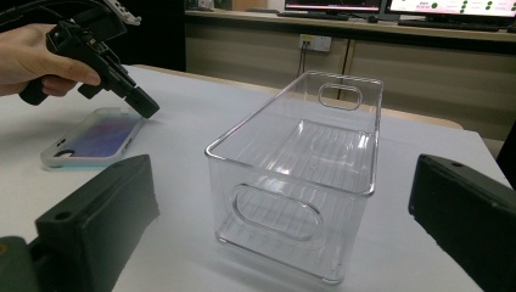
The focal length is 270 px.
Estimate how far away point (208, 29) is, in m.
1.655
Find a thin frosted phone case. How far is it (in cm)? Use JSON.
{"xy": [91, 146], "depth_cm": 30.1}
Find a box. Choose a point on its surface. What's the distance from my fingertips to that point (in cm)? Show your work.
Where the fingertips would meet: at (278, 161), depth ≈ 11.2 cm
Box: at (292, 159), depth ≈ 29.4 cm
Ahead = object depth - fingertip depth = 29.4 - 11.2 = 18.2 cm
Right of the fingertips ≈ 3.0 cm
Down from the fingertips ≈ 1.0 cm
Distance = sqrt(ahead^2 + right^2 + down^2) = sqrt(18.2^2 + 3.0^2 + 1.0^2) = 18.5 cm
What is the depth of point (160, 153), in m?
0.297
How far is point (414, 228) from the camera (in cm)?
21.2
